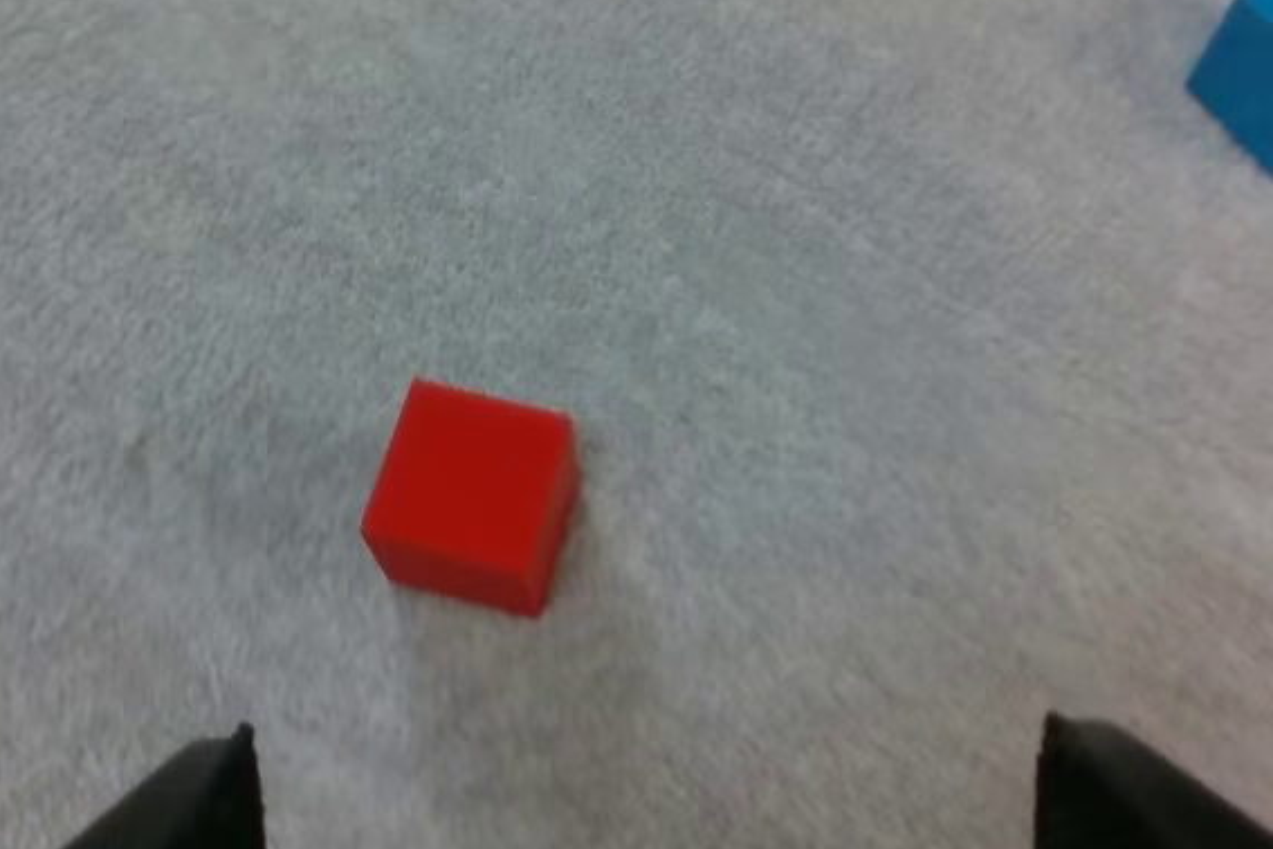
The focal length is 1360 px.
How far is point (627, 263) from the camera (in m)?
0.379
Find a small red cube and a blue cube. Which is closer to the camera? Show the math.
Small red cube: at (468, 513), depth ~ 30.6 cm
Blue cube: at (1231, 81), depth ~ 37.8 cm
Compare the depths: 30.6 < 37.8
Answer: small red cube
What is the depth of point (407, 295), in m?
0.377
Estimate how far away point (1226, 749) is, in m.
0.323
